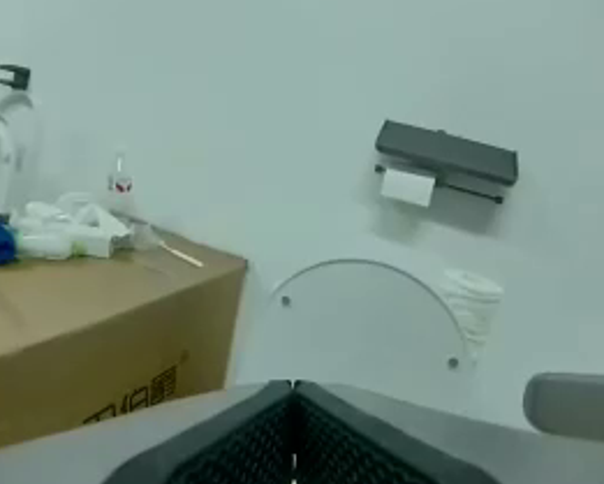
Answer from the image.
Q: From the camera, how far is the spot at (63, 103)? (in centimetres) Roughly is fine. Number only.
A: 115
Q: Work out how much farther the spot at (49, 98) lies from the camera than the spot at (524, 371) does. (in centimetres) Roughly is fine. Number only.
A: 45
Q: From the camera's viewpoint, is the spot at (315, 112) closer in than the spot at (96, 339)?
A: no
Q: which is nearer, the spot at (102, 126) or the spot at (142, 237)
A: spot at (142, 237)
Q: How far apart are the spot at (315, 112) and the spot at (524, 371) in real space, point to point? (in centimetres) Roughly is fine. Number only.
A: 79
